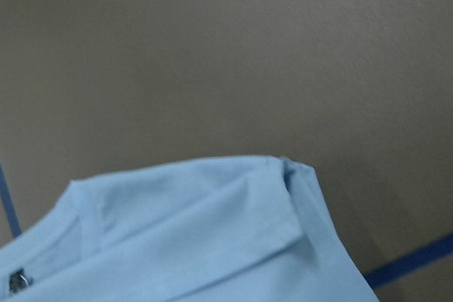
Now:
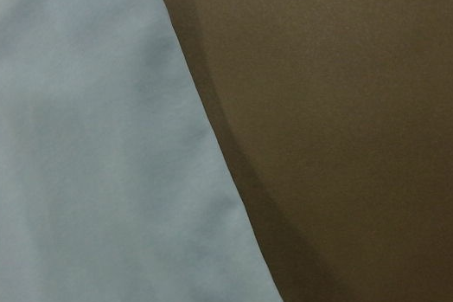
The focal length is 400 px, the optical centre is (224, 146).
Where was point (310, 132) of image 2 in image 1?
out of view
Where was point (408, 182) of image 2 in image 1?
out of view
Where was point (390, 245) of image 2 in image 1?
out of view
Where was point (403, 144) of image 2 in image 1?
out of view
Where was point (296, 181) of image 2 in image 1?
out of view
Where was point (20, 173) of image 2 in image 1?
out of view
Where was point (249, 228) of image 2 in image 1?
out of view
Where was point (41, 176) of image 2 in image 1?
out of view
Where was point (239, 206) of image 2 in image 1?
out of view
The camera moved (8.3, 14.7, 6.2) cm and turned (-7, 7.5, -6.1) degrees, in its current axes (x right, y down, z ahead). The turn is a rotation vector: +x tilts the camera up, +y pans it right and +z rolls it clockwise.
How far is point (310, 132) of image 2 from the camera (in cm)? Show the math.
In image 1: out of view, so can't triangulate
Depth by eye ≈ 16.5 cm
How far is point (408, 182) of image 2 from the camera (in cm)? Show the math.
In image 1: out of view, so can't triangulate
Depth by eye ≈ 15.5 cm
